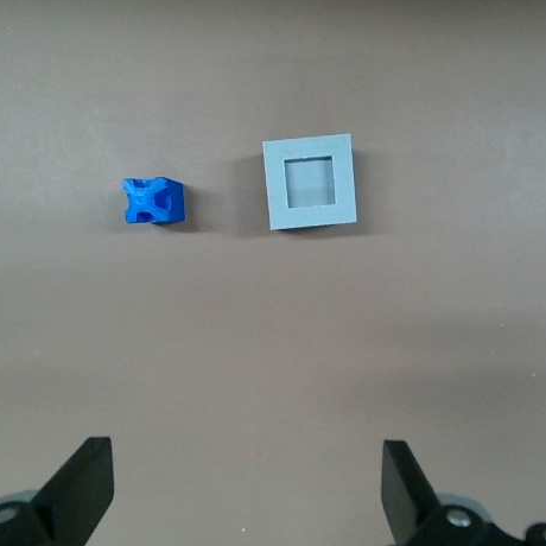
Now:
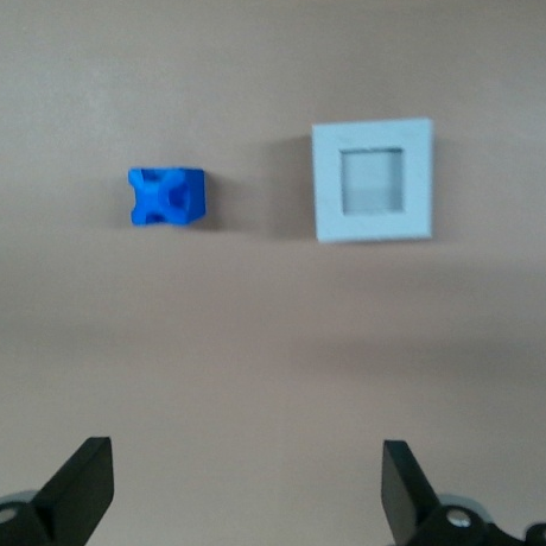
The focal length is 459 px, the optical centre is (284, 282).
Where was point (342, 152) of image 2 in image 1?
[285, 161]
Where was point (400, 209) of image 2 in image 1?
[333, 203]
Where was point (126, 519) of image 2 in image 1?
[122, 487]
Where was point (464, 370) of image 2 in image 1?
[403, 340]
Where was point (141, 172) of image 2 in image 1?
[132, 181]
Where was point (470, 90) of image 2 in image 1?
[387, 115]
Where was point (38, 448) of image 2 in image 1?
[46, 425]
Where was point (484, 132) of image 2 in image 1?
[401, 146]
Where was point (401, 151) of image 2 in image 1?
[330, 158]
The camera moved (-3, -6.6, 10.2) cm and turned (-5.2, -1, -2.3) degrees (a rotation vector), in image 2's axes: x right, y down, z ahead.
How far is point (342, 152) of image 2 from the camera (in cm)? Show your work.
In image 1: (285, 161)
Lens distortion: small
Corrected for the turn = (285, 161) rotated by (5.2, 1, 2.3) degrees = (299, 116)
Shift in x = 299 - 342 = -43 px
Pixels from centre = 299 - 284 = 15 px
Depth = (focal length * move right - pixels from centre * move ahead) / shift = (459 * (-3) - 15 * 10.2) / (-43) = (-1377 - 153) / (-43) = -1530 / (-43) = 35.6 cm
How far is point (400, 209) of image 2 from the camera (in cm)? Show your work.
In image 1: (333, 203)
Lens distortion: small
Corrected for the turn = (333, 203) rotated by (5.2, 1, 2.3) degrees = (346, 161)
Shift in x = 346 - 400 = -54 px
Pixels from centre = 346 - 284 = 62 px
Depth = (focal length * move right - pixels from centre * move ahead) / shift = (459 * (-3) - 62 * 10.2) / (-54) = (-1377 - 632.4) / (-54) = -2009.4 / (-54) = 37.2 cm
